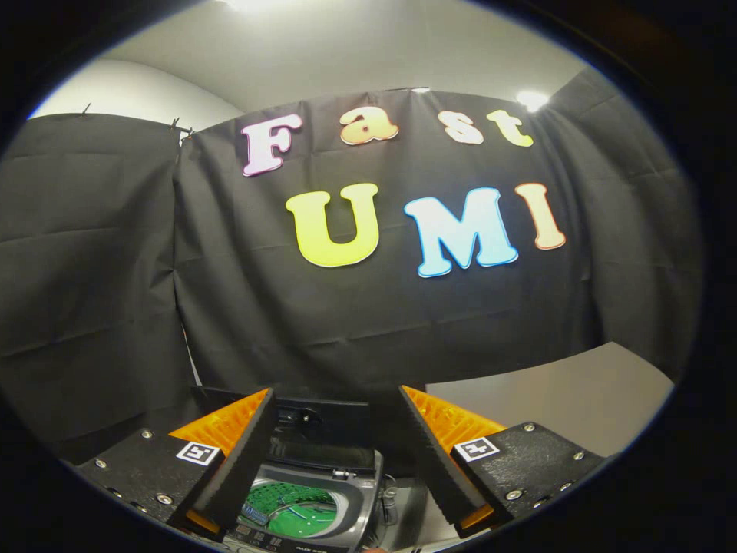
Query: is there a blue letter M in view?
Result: Yes, there is
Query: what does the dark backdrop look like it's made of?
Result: Fabric
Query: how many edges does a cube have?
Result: A cube has 12 edges.
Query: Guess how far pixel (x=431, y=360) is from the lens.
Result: 31.0 in
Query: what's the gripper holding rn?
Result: Nothing, the jaws are open
